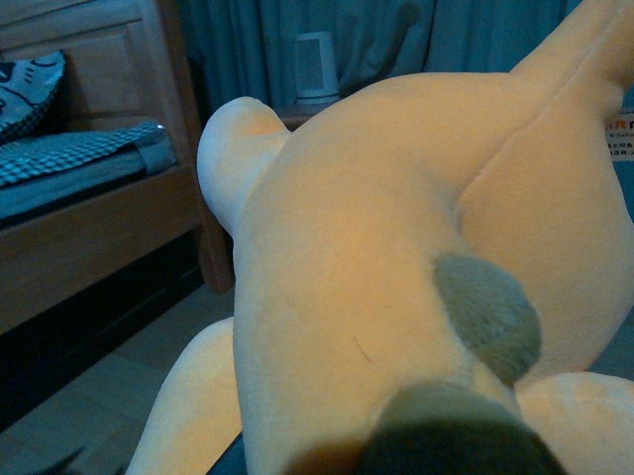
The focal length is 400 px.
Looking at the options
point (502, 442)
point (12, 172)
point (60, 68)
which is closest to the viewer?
point (502, 442)

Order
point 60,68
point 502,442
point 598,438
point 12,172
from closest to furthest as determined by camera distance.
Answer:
point 502,442
point 598,438
point 12,172
point 60,68

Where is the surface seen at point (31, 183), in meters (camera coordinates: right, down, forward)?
(-0.580, -0.119, 0.791)

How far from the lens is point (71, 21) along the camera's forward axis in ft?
3.285

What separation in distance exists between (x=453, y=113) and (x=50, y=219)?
878mm

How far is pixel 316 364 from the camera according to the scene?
7.0 cm

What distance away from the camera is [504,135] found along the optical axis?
10.6 cm

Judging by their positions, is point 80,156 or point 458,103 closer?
point 458,103

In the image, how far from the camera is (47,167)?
2.653 feet

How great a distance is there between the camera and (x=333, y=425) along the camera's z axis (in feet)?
0.214

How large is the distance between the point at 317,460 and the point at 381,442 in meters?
0.012

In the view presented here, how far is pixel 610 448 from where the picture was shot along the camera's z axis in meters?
0.097

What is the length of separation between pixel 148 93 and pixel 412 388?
1109 mm

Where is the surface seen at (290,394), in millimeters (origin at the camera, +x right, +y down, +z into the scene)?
(-5, 28, 72)

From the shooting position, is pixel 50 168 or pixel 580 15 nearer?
pixel 580 15

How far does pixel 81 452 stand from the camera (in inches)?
29.41

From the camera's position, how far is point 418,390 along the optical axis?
0.066 m

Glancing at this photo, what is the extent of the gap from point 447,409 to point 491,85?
9.3 centimetres

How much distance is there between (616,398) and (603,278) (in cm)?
3.2

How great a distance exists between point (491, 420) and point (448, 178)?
0.057m

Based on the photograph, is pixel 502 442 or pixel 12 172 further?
pixel 12 172

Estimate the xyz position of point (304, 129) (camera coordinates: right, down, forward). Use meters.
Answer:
(-0.004, -0.033, 0.114)

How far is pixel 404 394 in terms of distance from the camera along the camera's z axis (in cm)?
6.5
